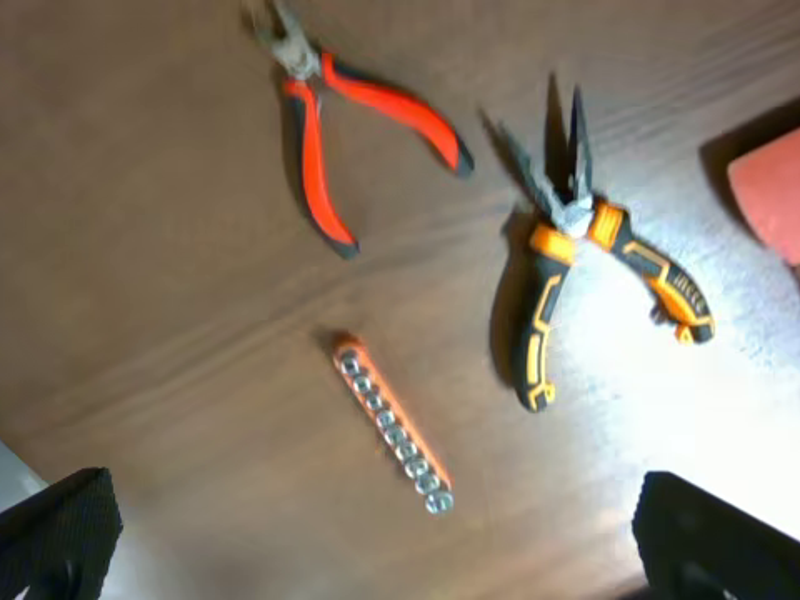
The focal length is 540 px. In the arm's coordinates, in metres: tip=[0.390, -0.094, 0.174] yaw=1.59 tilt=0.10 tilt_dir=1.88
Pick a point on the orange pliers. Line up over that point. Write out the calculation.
Orange pliers: pixel (310, 65)
Going straight down, the gripper lands at: (337, 230)
Offset right in the image ≈ -0.010 m
Offset up in the image ≈ 0.070 m
Image right, in the arm's axes = (cos(yaw), sin(yaw)) = (cos(1.59), sin(1.59)) = (-0.019, 1.000)
Image up, in the arm's axes = (-sin(yaw), cos(yaw)) = (-1.000, -0.019)
Move = offset right × image right + offset up × image up = -0.010 × (-0.019, 1.000) + 0.070 × (-1.000, -0.019) = (-0.070, -0.011) m
New position = tip + move = (0.390, -0.094) + (-0.070, -0.011) = (0.320, -0.105) m
Length of the move = √((-0.070)² + (-0.011)²) = 0.071 m
Lined up already (within 0.02 m)? 0.071 ≥ 0.02, so no
